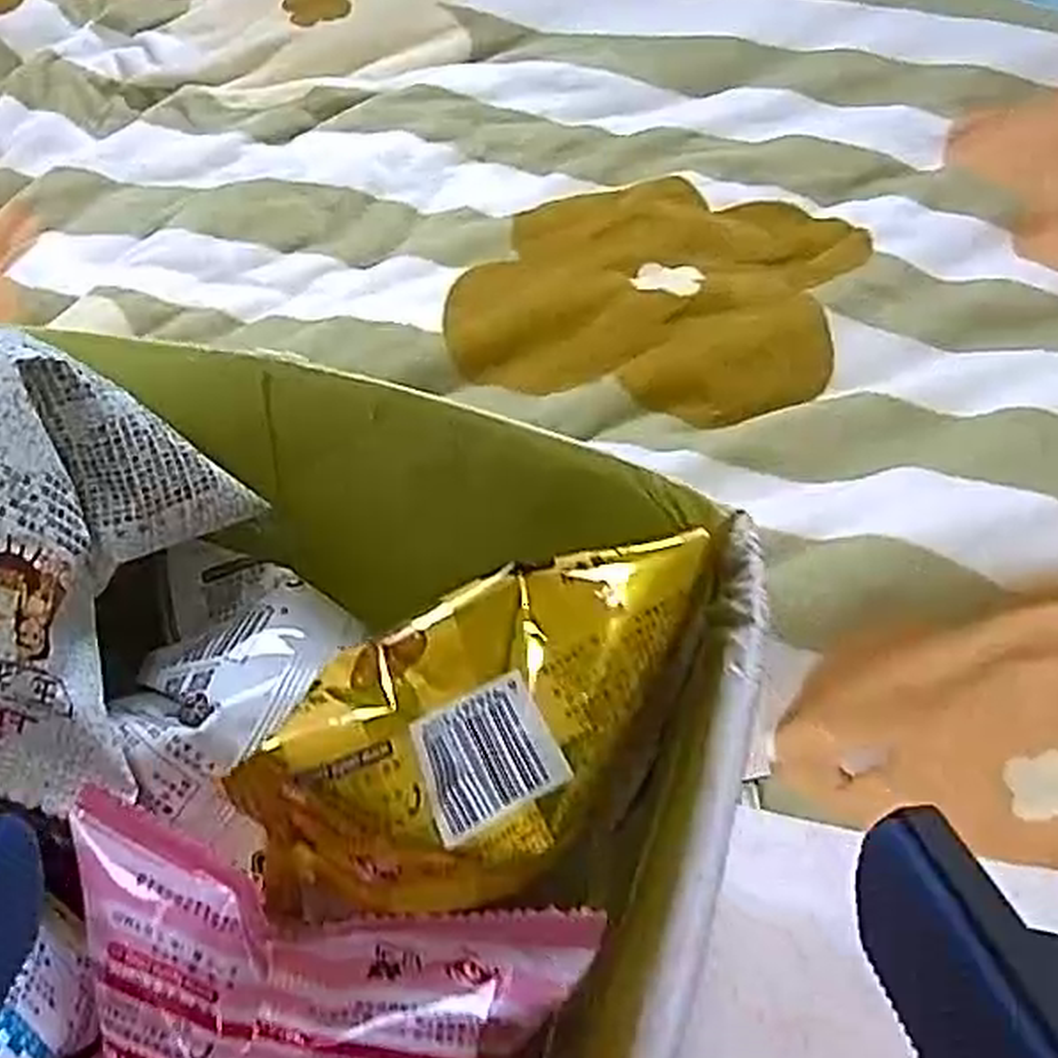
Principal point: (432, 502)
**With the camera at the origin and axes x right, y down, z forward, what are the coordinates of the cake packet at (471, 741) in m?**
(0.006, 0.041, 0.202)

